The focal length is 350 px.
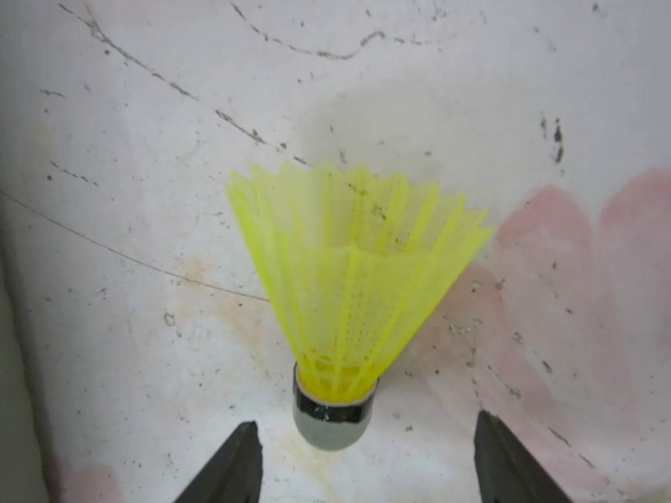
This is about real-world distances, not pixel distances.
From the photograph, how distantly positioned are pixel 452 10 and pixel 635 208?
81 mm

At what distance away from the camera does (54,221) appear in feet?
0.474

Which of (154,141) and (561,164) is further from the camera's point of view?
(154,141)

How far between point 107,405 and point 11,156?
0.097 meters

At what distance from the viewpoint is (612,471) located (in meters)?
0.109

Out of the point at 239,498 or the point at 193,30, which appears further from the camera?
the point at 193,30

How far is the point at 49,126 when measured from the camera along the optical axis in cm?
14.1

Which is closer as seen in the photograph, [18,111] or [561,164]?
[561,164]

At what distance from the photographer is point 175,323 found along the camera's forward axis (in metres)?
0.138

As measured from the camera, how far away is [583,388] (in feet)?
0.355

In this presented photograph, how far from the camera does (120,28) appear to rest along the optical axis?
0.432 ft

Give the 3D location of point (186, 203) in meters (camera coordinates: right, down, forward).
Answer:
(-0.053, -0.017, 0.133)

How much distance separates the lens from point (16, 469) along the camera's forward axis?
137 mm

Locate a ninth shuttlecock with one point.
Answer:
[345, 286]

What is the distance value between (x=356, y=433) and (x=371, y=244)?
55 mm

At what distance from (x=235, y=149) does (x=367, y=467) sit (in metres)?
0.115

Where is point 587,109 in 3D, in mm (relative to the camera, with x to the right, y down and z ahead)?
(78, -41, 101)

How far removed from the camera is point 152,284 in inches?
5.45
